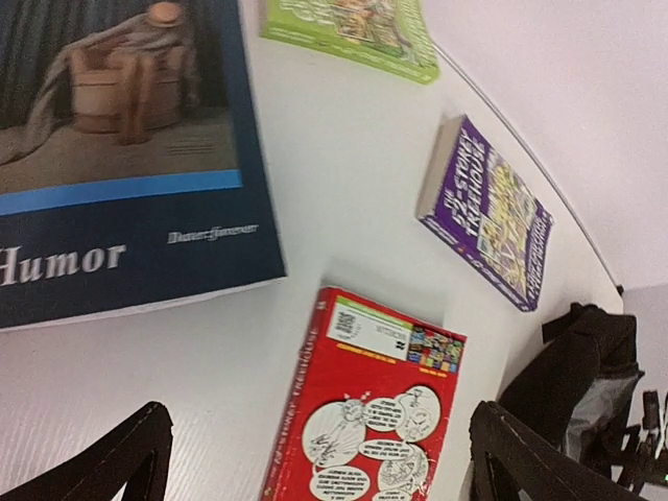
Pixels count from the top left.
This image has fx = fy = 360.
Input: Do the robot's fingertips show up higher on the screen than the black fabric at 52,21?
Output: No.
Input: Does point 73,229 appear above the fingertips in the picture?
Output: Yes.
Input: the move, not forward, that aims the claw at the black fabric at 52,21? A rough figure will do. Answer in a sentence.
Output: 16 cm to the left and 15 cm up should do it.
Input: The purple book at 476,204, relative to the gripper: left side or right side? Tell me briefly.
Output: Right, as far as I can tell.
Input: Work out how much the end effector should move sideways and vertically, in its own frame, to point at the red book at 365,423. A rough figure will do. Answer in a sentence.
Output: To line the gripper up with the red book at 365,423 in its own frame, it should move 3 cm to the right and 12 cm down.
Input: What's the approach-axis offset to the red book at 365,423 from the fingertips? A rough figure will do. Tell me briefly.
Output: Approximately 8 cm.
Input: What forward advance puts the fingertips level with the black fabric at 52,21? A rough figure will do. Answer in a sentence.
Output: The black fabric at 52,21 is 12 cm ahead.
